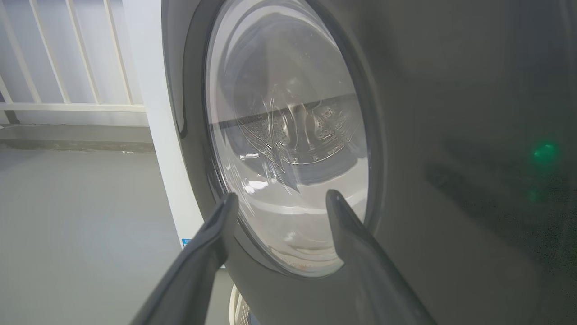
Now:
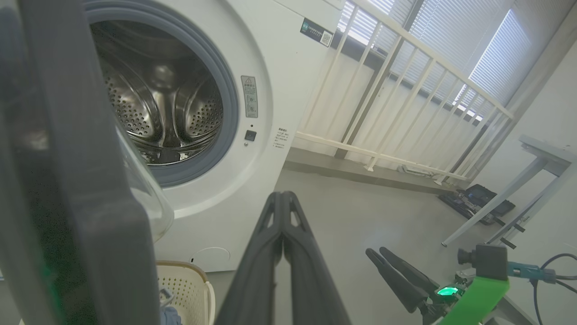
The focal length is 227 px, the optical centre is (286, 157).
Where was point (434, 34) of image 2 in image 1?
out of view
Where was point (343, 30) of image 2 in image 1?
out of view
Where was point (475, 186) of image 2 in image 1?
out of view
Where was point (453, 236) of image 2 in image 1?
out of view
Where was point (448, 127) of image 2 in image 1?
out of view
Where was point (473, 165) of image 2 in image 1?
out of view
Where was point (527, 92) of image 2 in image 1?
out of view
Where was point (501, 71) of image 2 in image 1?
out of view
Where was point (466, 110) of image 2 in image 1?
out of view
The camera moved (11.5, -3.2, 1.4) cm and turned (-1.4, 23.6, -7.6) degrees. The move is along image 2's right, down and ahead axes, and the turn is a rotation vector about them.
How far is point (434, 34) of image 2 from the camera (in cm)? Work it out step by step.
Match in image 1: out of view, so can't triangulate
Depth ≈ 135.1 cm
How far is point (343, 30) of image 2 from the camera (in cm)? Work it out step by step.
Match in image 1: out of view, so can't triangulate
Depth ≈ 117.5 cm
